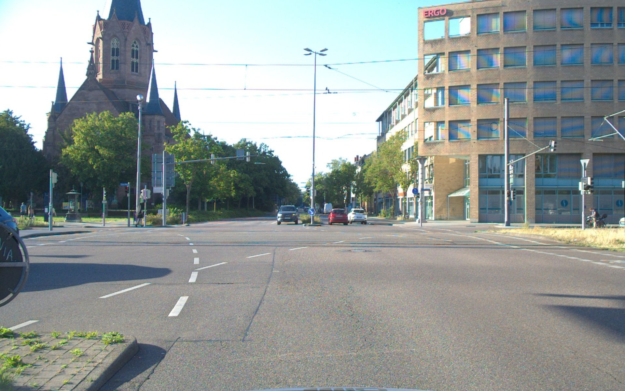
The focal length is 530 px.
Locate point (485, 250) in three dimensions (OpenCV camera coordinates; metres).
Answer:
(5.42, 1.79, 17.00)

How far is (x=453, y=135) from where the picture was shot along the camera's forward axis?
2206 inches

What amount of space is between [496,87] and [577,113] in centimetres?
828

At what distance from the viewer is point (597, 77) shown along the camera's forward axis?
53.1 meters

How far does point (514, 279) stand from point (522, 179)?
156 feet

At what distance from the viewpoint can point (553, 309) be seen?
7408 mm

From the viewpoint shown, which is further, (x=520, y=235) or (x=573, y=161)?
(x=573, y=161)

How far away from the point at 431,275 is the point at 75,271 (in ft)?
25.2

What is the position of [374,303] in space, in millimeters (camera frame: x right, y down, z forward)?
(846, 1564, 7777)

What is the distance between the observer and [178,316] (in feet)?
22.8

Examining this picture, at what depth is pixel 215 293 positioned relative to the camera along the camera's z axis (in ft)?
29.2

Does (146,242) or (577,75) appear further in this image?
(577,75)

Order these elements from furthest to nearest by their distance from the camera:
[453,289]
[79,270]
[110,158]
[110,158] > [79,270] > [453,289]

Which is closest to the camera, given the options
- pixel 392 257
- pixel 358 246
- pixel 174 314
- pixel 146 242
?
pixel 174 314

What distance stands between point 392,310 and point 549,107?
5238 centimetres

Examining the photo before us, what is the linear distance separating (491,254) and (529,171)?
138 ft

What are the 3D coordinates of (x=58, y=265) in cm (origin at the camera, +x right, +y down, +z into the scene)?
(-629, 170, 1274)

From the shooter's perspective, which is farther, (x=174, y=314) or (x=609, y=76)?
(x=609, y=76)

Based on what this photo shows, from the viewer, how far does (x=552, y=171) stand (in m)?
54.1

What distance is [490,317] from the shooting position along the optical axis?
6877 mm

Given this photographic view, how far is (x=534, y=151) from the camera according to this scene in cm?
5364

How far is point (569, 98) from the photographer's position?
53.5m

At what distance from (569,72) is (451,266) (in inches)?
1912
